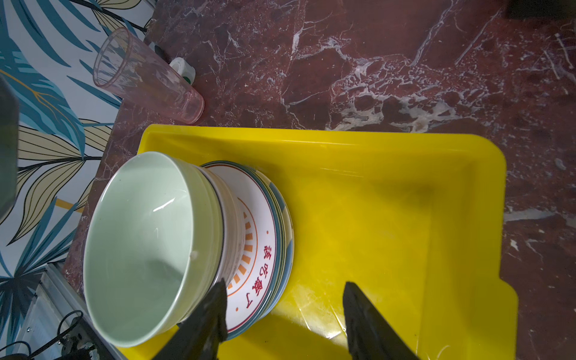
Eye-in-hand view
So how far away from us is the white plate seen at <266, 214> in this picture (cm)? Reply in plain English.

The distance between the lens and the white plate seen at <266, 214> is 23.5 cm.

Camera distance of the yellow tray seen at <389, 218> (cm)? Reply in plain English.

Along the camera's viewing axis, the yellow tray seen at <389, 218> is 21.8 cm out.

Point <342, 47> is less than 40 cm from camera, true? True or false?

True.

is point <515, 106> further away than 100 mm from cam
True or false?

True.

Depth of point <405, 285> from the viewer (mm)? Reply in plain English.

Looking through the camera, point <405, 285> is about 201 mm away.

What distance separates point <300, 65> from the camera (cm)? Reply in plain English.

The camera sees point <300, 65> at a depth of 31.2 cm.

